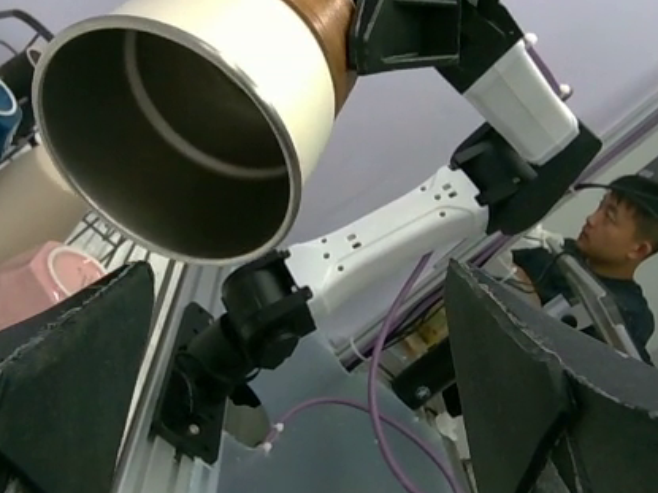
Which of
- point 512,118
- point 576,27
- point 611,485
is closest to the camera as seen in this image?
point 611,485

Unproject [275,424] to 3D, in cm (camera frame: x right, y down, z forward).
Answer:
(-5.9, 19.4, 69.3)

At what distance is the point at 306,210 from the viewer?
0.887 meters

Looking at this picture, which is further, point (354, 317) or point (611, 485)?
point (354, 317)

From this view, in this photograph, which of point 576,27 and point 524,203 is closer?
point 524,203

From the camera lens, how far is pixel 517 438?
98mm

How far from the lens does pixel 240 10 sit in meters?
0.160

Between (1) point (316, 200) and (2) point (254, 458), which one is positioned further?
(1) point (316, 200)

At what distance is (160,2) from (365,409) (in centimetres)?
81.9

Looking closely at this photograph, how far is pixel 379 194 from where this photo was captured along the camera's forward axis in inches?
34.73

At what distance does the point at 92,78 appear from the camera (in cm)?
18.3

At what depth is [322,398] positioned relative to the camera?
823 millimetres

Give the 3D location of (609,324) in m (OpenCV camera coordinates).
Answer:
(0.361, 0.099, 0.801)

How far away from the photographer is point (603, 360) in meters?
0.086

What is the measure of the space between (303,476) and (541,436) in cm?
63.2

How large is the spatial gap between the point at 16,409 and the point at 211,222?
0.356 ft

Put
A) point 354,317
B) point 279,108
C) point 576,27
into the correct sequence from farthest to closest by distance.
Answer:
point 354,317 > point 576,27 > point 279,108

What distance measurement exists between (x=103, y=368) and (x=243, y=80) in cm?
7.3

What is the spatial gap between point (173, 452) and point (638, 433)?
52.8 cm

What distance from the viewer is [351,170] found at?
86.3 cm

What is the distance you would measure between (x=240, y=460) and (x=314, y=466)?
129 mm

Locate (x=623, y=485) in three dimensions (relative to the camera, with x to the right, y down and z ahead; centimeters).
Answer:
(3.3, 2.7, 7.0)

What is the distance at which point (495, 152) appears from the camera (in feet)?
1.929
